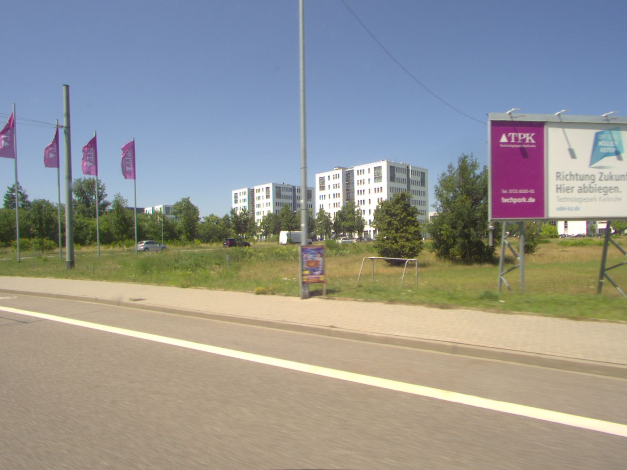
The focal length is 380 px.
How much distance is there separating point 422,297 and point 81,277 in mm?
13471

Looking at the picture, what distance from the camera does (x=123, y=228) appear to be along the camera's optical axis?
54.9 metres

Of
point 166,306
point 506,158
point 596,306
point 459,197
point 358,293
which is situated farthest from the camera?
point 459,197

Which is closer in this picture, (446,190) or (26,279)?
(26,279)

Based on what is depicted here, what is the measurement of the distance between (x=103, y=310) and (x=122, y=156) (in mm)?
36513

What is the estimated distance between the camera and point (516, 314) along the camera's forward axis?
7126 mm

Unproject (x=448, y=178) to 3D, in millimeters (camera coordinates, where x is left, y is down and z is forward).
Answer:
(-17652, -7143, 50414)

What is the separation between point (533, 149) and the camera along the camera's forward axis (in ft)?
50.1

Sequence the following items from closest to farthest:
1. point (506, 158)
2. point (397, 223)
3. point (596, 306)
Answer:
1. point (596, 306)
2. point (506, 158)
3. point (397, 223)

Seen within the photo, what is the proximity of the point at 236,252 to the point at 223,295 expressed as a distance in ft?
125

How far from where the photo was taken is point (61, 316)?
7.92m

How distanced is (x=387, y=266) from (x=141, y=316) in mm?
37976

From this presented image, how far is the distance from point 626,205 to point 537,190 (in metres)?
3.99

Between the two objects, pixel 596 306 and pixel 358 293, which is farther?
pixel 358 293

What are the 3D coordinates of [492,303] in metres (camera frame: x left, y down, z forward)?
(-3.66, 1.36, 7.86)

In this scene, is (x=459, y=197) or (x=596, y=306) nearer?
(x=596, y=306)

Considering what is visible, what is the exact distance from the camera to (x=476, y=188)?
48.5 meters

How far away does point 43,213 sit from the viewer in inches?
1912

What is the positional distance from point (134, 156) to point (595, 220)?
40291 millimetres

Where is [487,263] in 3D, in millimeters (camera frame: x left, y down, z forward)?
(-21691, 3403, 48021)

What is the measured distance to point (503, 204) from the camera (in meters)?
15.0

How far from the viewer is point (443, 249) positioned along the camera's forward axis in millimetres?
50035

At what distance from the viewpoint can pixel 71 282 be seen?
45.1 feet
